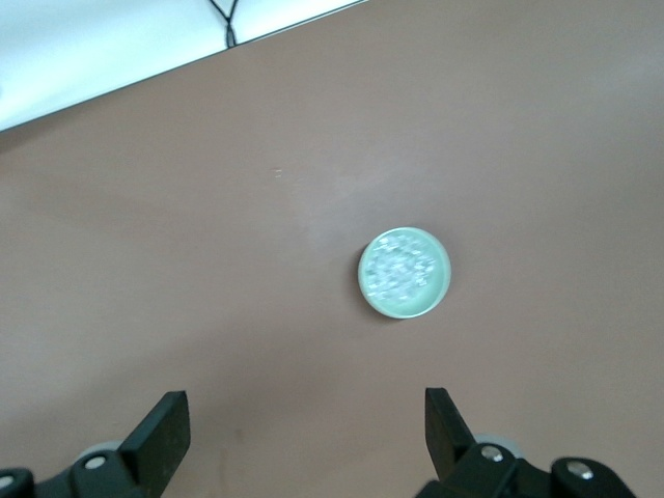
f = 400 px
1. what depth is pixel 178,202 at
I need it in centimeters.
Pixel 178,202 sits about 62.0 cm away.
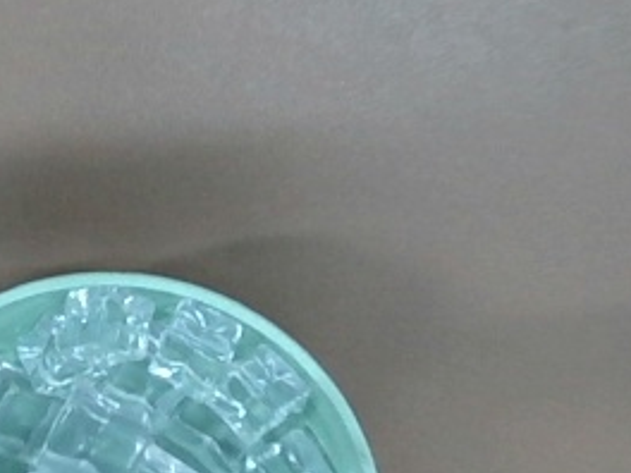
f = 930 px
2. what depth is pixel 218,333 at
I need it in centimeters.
Pixel 218,333 sits about 23.6 cm away.
